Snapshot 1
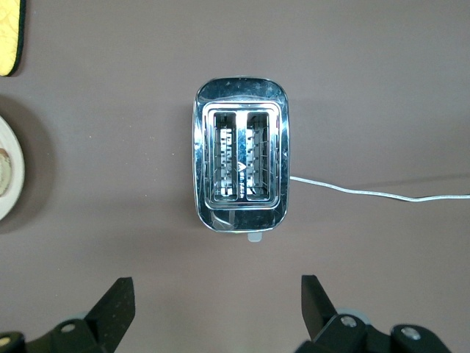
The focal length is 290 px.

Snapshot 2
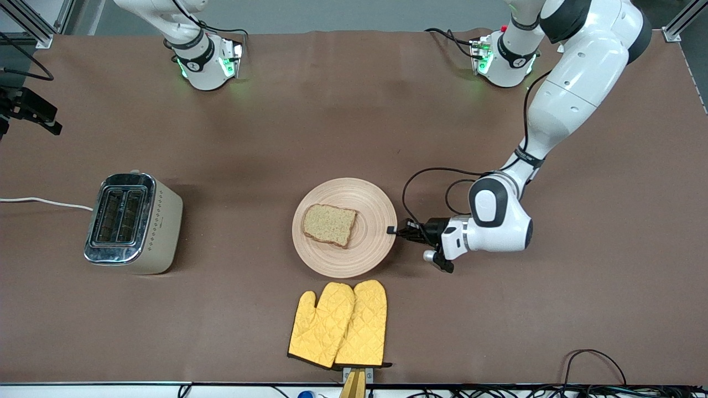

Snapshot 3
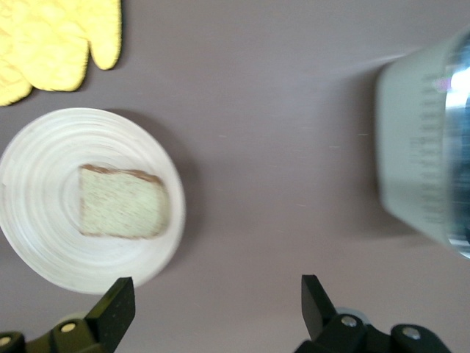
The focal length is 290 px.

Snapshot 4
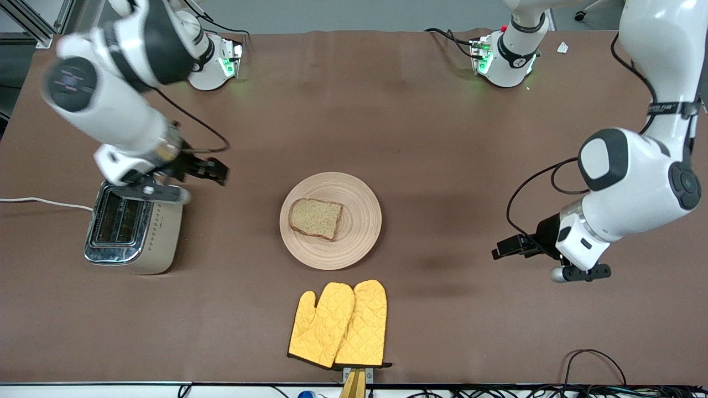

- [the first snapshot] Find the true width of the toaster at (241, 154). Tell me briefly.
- About 15.5 cm, judging by the image.
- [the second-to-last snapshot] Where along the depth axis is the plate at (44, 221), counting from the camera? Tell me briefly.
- Maybe 47.3 cm.
